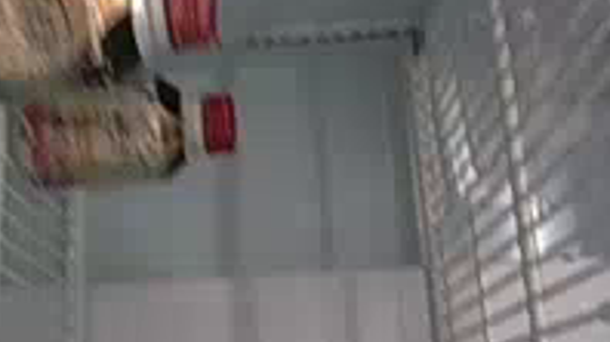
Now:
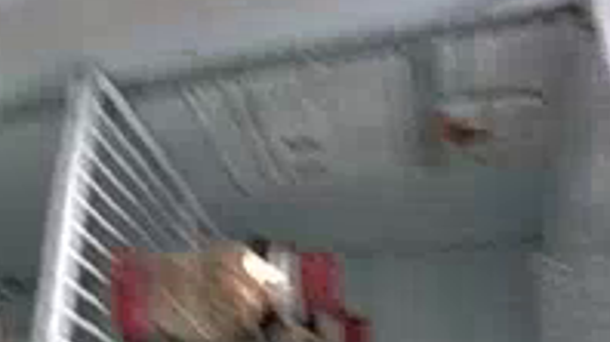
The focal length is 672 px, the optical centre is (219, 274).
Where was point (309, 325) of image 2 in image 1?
[170, 103]
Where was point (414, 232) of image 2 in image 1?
[282, 19]
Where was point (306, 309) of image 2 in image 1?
[169, 44]
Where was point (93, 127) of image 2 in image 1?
out of view
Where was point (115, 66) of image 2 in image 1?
out of view
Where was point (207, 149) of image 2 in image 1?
out of view
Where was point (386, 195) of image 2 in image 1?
out of view
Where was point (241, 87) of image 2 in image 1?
out of view
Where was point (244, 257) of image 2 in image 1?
out of view
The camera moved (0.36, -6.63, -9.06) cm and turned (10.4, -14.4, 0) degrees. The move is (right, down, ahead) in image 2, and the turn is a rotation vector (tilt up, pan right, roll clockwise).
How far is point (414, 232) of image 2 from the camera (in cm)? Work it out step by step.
Match in image 1: (282, 19)
Lens distortion: small
With the camera's turn undone = (282, 19) rotated by (-10.4, 14.4, 0) degrees = (453, 141)
Parallax in y = 141 - 232 = -91 px
Pixels from centre = 141 - 274 = -133 px
Depth = (focal length * move down - pixels from centre * move ahead) / parallax = (672 * (-6.63) - (-133) * (-9.06)) / (-91) = (-4455.36 - 1204.98) / (-91) = -5660.34 / (-91) = 62.2 cm
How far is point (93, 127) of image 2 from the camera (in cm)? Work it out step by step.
Match in image 1: out of view, so can't triangulate
Depth by eye: about 40.2 cm
